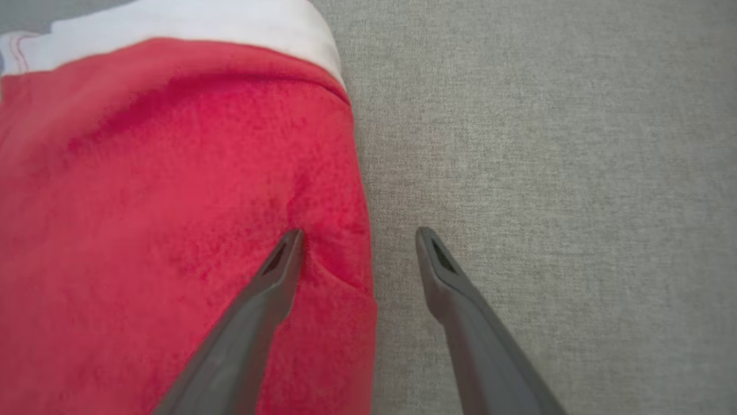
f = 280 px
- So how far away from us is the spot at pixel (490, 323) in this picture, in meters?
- Approx. 0.070 meters
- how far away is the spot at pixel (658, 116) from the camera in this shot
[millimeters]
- Approx. 119 millimeters
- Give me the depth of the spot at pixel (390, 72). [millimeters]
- Approx. 140 millimeters
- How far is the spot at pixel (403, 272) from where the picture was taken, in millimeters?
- Approx. 115 millimeters
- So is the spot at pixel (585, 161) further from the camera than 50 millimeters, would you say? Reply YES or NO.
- YES
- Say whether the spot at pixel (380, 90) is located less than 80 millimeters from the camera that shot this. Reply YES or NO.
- NO
